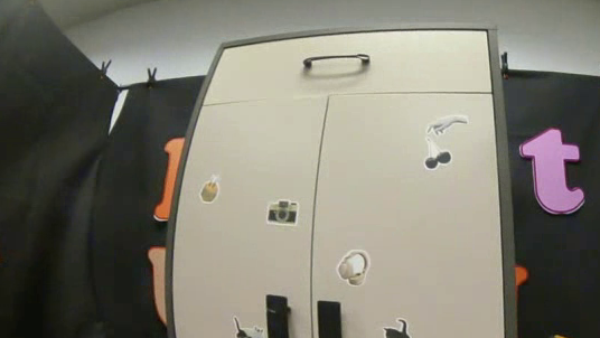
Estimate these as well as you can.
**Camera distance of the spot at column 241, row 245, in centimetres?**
approx. 53.1 cm

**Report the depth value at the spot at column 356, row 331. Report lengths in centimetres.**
approx. 41.9 cm

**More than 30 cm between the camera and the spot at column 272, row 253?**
yes

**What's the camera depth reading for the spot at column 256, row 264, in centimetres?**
approx. 51.1 cm

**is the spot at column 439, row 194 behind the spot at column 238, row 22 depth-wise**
no

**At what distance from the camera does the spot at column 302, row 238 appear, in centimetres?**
approx. 49.7 cm

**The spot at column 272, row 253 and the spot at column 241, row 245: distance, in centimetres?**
approx. 5.6 cm

